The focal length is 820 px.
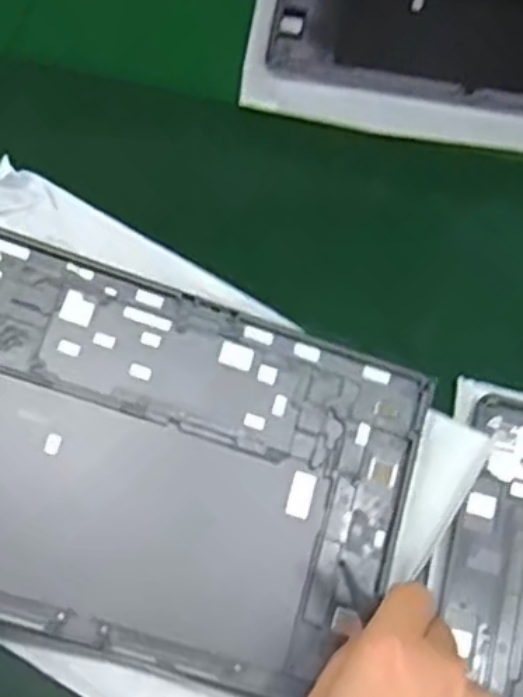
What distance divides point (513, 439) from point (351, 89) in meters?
0.24

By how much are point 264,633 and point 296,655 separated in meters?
0.02

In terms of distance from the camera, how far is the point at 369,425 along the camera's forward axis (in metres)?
0.40

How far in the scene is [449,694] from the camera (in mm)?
297

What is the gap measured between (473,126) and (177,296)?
227 mm

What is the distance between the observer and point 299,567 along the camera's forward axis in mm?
373

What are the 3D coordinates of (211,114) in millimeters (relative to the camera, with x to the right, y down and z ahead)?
(-31, -140, 502)

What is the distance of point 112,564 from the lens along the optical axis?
0.36 meters

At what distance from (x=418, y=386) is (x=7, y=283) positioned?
0.668 ft

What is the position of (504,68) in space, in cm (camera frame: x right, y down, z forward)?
(15.2, -17.6, 53.4)

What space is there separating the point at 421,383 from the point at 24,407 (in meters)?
0.19

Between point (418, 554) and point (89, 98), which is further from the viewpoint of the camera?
point (89, 98)

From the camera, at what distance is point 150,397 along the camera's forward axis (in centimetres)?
38.1

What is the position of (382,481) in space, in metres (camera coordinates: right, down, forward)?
(0.058, 0.065, 0.393)

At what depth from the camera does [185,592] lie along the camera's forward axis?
1.180ft

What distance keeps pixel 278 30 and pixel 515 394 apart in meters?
0.28

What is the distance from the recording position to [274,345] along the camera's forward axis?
0.40 m

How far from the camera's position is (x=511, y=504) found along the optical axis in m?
0.40

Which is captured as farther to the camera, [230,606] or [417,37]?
[417,37]

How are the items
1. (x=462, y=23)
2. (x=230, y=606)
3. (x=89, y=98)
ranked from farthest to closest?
(x=462, y=23), (x=89, y=98), (x=230, y=606)

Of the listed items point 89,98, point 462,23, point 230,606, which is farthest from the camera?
point 462,23

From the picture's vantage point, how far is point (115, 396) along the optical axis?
14.85 inches

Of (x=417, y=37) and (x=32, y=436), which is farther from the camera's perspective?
(x=417, y=37)
